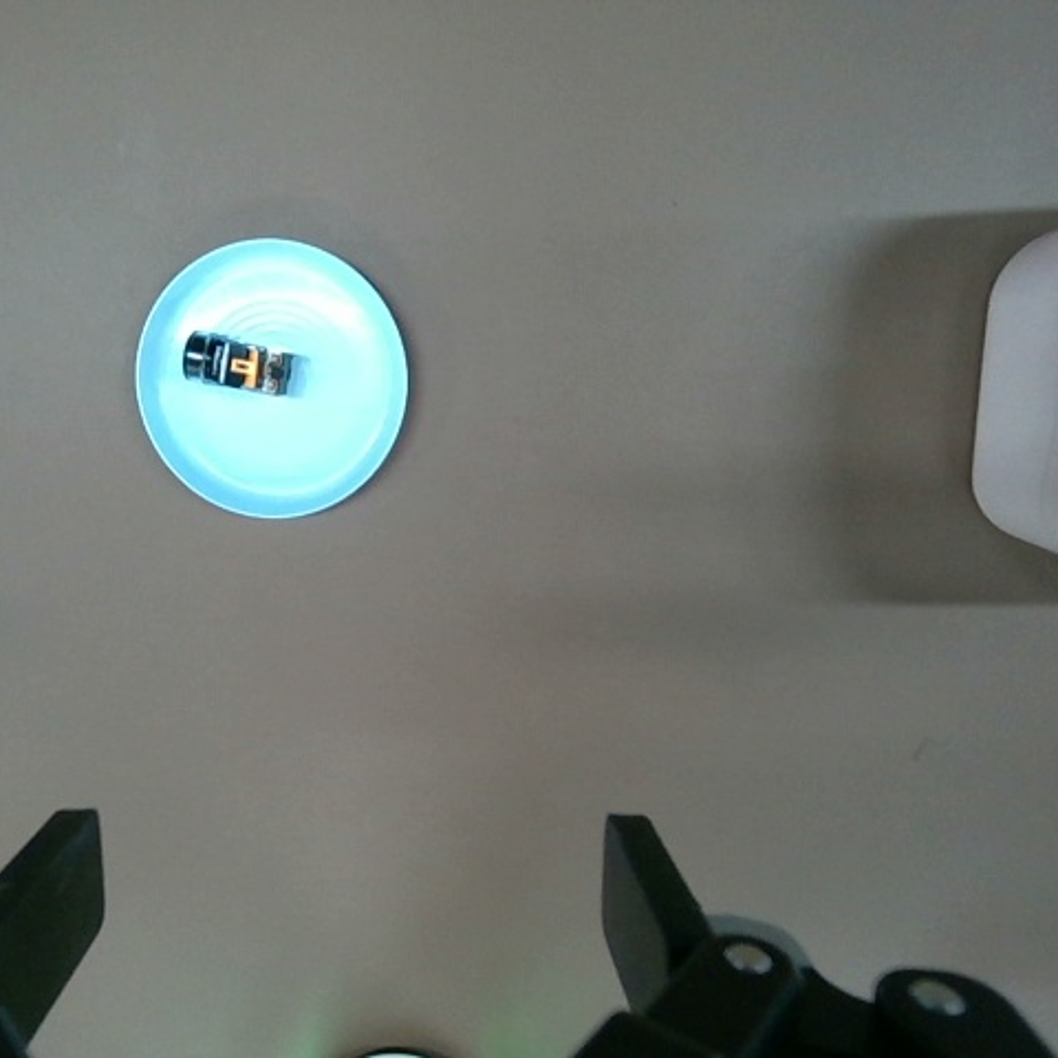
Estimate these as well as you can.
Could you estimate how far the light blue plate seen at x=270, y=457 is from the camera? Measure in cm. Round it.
59
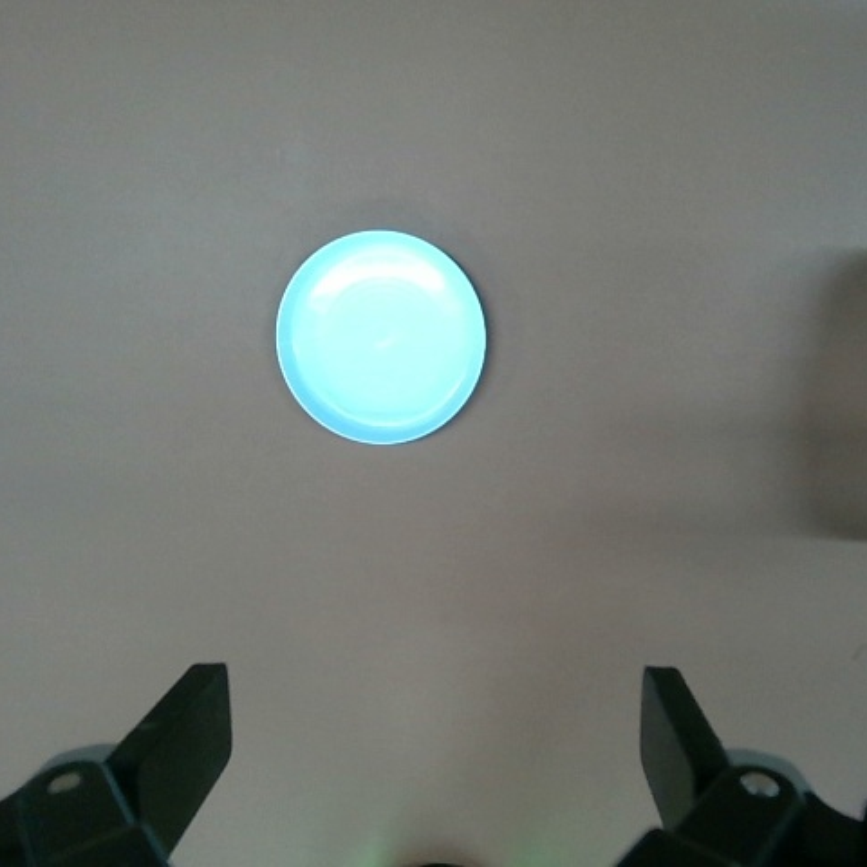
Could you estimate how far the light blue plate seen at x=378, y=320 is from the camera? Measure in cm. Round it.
62
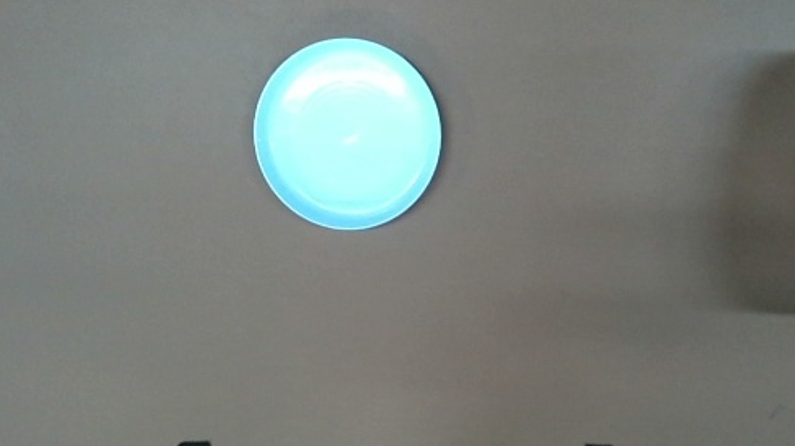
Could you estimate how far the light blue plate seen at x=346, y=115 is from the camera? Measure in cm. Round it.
62
